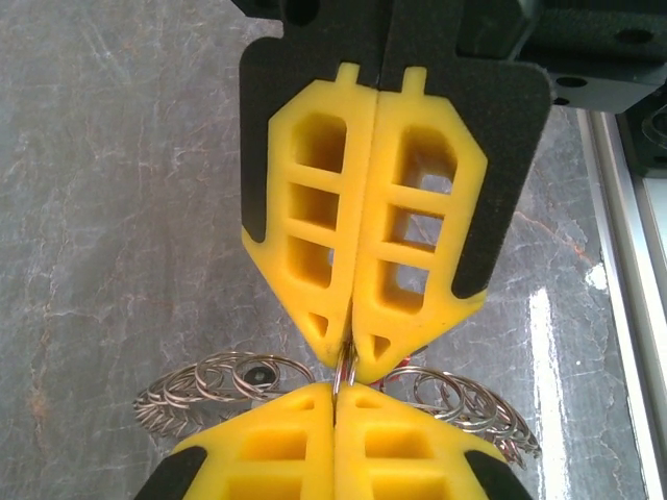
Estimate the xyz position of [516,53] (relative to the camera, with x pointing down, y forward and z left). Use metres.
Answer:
(-0.030, 0.062, -0.029)

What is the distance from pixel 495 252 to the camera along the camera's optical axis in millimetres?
73

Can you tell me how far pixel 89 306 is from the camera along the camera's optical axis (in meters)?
0.29

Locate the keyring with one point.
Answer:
[349, 371]

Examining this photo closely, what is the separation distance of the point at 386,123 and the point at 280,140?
0.070ft

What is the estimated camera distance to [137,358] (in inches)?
10.63

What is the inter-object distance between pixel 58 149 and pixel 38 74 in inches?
4.78

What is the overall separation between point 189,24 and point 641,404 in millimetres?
516

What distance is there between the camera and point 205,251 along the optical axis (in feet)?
1.00

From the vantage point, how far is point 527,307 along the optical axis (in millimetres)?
265

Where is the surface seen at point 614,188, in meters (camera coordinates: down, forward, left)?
(-0.047, 0.303, -0.213)

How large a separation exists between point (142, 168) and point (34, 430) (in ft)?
0.68

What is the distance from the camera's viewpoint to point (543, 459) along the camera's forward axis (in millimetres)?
224

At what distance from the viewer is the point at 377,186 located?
75 mm

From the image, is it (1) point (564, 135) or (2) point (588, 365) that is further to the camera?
(1) point (564, 135)

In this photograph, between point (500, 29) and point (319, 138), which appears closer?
point (500, 29)

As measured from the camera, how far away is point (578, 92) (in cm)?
10.0
